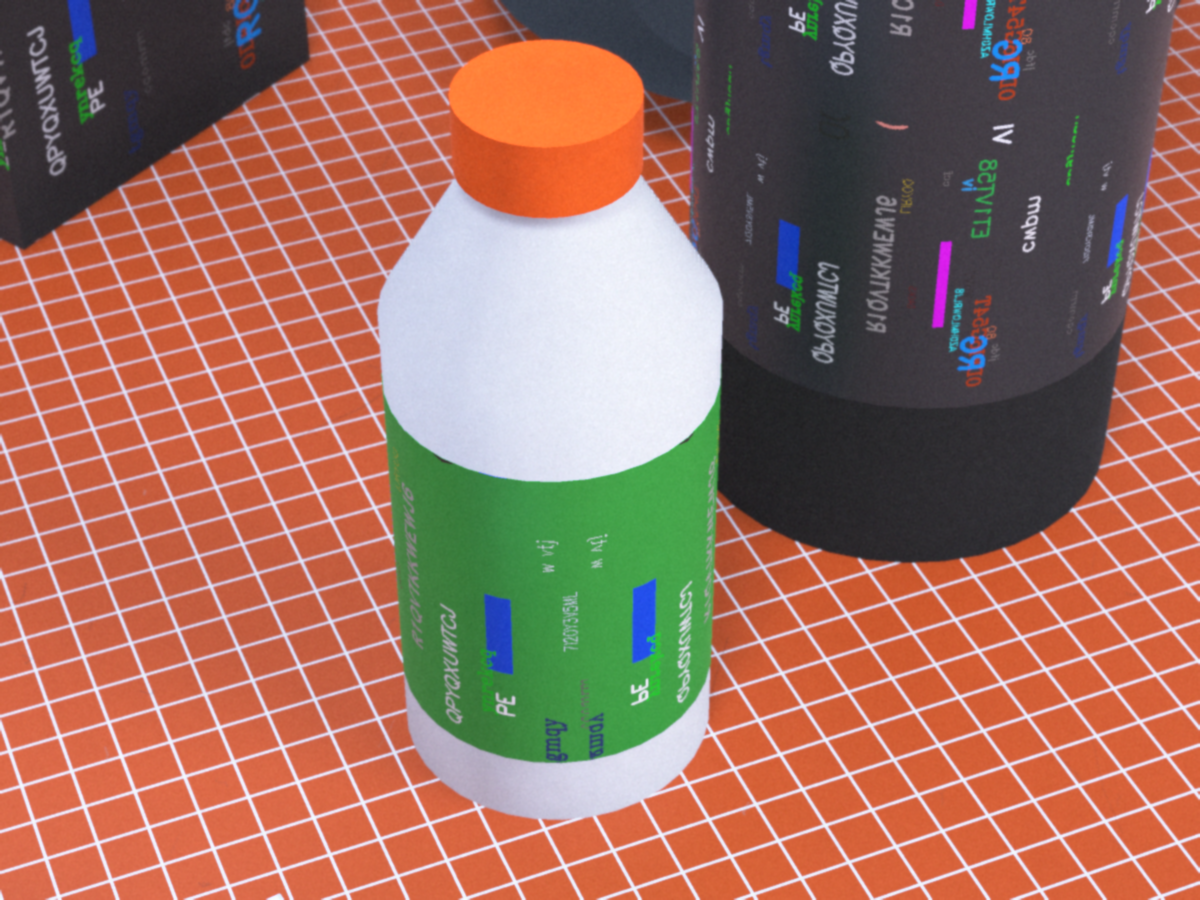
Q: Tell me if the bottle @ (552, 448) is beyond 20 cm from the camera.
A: Yes
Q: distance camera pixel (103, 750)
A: 48.5 cm
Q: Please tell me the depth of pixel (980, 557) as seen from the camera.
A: 52.4 cm
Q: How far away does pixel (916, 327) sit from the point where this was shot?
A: 48.4 cm
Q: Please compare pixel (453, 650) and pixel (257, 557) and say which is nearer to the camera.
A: Pixel (453, 650)
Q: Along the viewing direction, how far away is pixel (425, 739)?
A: 47.7 cm
